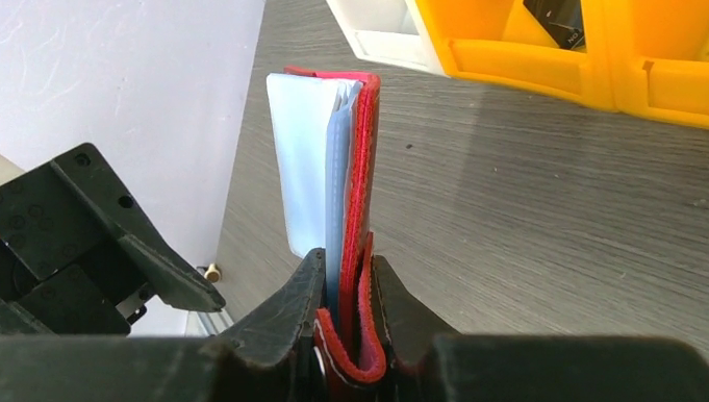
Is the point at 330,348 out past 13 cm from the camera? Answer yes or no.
no

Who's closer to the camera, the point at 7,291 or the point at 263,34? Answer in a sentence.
Between the point at 7,291 and the point at 263,34, the one closer to the camera is the point at 7,291.

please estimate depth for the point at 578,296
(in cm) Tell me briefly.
The depth of the point at 578,296 is 24.2 cm.

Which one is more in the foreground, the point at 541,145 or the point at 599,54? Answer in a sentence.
In the comparison between the point at 541,145 and the point at 599,54, the closer to the camera is the point at 599,54.

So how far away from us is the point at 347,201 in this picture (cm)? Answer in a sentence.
Judging by eye, the point at 347,201 is 11.3 cm from the camera.

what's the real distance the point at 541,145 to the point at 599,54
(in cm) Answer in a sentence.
The 3D distance between the point at 541,145 and the point at 599,54 comes to 8.5 cm.

